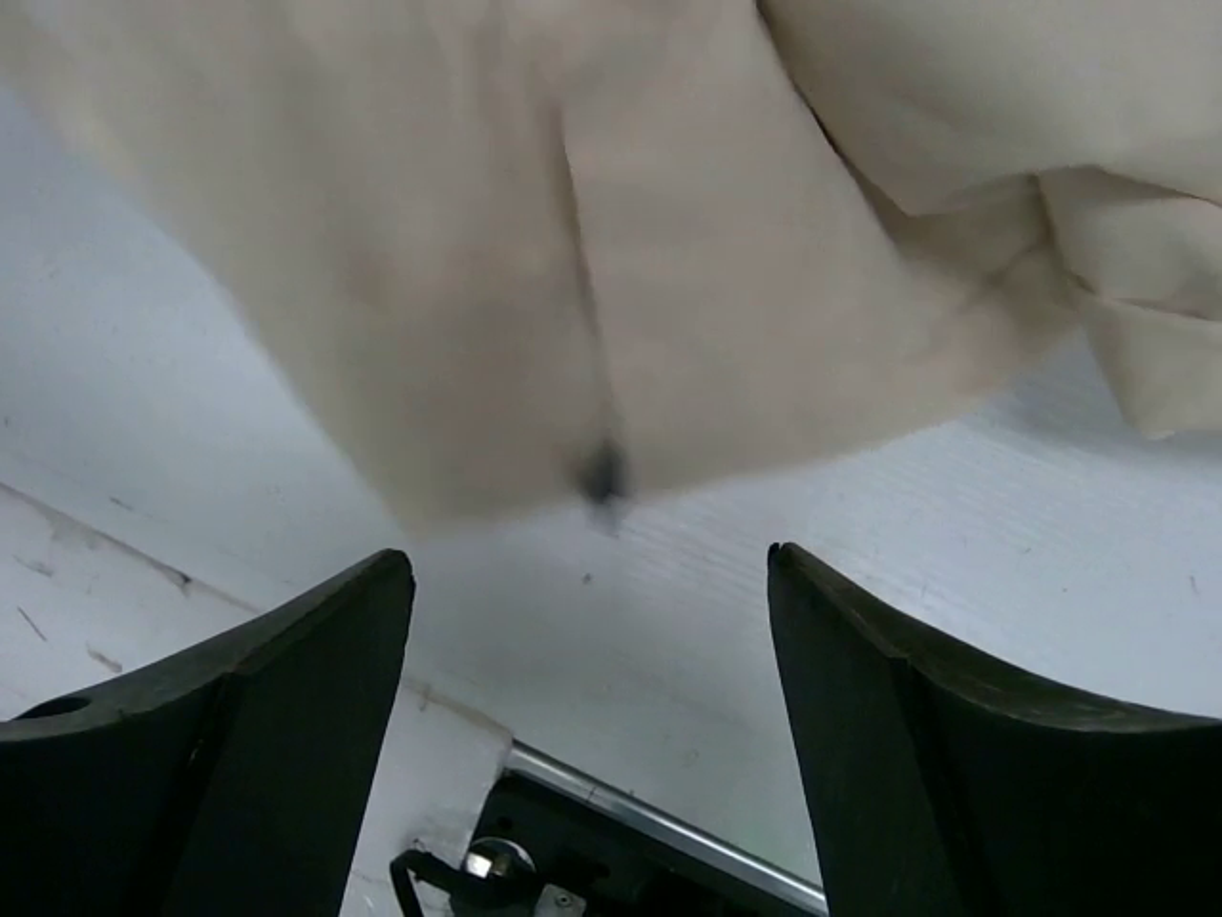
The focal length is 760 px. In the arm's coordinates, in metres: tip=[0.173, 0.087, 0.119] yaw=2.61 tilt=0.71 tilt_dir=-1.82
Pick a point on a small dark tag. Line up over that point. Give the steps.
Small dark tag: at (604, 465)
Going straight down, the gripper lands at: (669, 464)
Error right in the image ≈ -0.021 m
Error up in the image ≈ -0.001 m
Image right, in the arm's axes = (cos(yaw), sin(yaw)) = (cos(2.61), sin(2.61)) = (-0.862, 0.507)
Image up, in the arm's axes = (-sin(yaw), cos(yaw)) = (-0.507, -0.862)
Move = error right × image right + error up × image up = -0.021 × (-0.862, 0.507) + (-0.001) × (-0.507, -0.862) = (0.019, -0.010) m
Goal = tip + move = (0.173, 0.087) + (0.019, -0.010) = (0.192, 0.077) m
Length of the move = √(0.019² + (-0.010)²) = 0.021 m
Lined up to begin with (within 0.02 m)? 0.021 ≥ 0.02, so no
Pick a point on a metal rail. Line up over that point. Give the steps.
Metal rail: at (669, 822)
Going straight down, the gripper lands at: (669, 464)
Error right in the image ≈ 0.000 m
Error up in the image ≈ -0.136 m
Image right, in the arm's axes = (cos(yaw), sin(yaw)) = (cos(2.61), sin(2.61)) = (-0.862, 0.507)
Image up, in the arm's axes = (-sin(yaw), cos(yaw)) = (-0.507, -0.862)
Move = error right × image right + error up × image up = 0.000 × (-0.862, 0.507) + (-0.136) × (-0.507, -0.862) = (0.069, 0.117) m
Goal = tip + move = (0.173, 0.087) + (0.069, 0.117) = (0.242, 0.204) m
Length of the move = √(0.069² + 0.117²) = 0.136 m
Lined up to begin with (within 0.02 m)? 0.136 ≥ 0.02, so no
